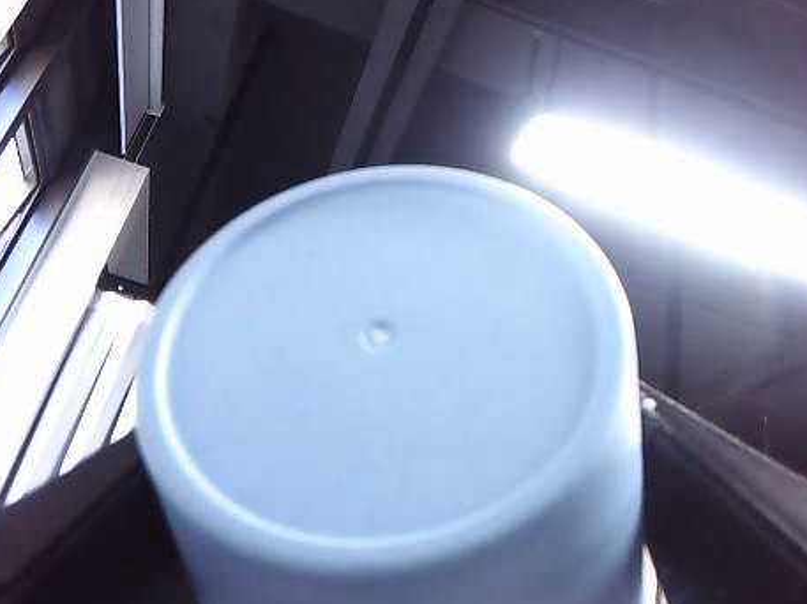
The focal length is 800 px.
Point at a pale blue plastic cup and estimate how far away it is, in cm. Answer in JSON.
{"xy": [389, 424], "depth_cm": 8.5}
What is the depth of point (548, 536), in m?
0.080
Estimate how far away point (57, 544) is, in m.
0.088
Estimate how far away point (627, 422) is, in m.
0.087
